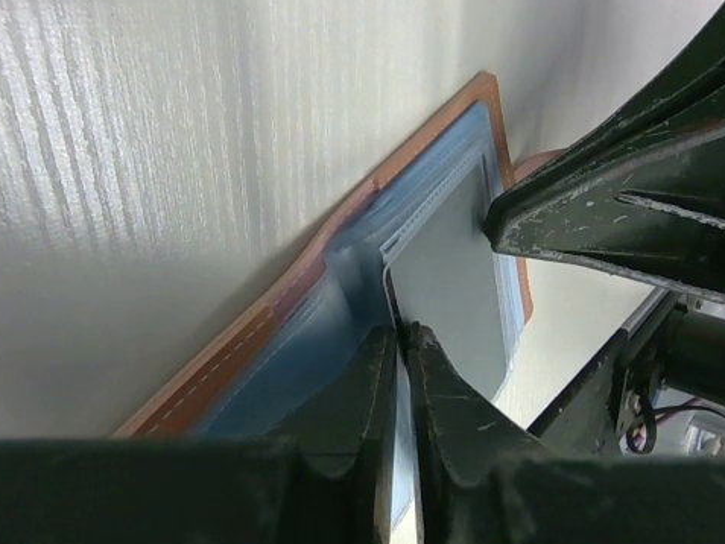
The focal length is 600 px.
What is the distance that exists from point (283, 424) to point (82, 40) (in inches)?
2.48

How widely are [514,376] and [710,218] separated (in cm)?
11.3

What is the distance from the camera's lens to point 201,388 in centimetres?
11.6

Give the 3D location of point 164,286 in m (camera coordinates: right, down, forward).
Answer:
(-0.035, 0.003, 0.109)

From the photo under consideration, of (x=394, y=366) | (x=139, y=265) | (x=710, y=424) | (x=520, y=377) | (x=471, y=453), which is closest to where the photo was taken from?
(x=471, y=453)

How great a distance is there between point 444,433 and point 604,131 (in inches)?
4.64

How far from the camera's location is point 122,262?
0.333 ft

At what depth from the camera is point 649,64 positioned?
28.0 centimetres

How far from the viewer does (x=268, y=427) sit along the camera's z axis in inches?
4.97

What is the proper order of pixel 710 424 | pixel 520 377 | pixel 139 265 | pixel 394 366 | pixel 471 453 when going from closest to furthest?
pixel 471 453 < pixel 139 265 < pixel 394 366 < pixel 520 377 < pixel 710 424

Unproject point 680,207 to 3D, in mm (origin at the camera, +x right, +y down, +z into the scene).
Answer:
(90, -18, 162)

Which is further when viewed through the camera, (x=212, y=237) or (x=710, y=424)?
(x=710, y=424)

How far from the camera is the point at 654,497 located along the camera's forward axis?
0.102 ft

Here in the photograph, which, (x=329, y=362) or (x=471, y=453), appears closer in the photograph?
(x=471, y=453)

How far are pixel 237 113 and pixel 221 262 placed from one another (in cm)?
2.8

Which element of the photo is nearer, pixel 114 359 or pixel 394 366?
pixel 114 359

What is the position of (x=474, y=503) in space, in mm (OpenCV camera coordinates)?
(9, 18, 45)

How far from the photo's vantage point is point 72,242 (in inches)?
3.71

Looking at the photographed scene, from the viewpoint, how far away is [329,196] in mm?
135

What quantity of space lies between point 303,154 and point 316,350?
0.141 ft

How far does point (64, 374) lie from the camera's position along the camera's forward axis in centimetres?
9.9

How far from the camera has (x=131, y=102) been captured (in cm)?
9.5

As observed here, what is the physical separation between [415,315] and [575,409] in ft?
0.70
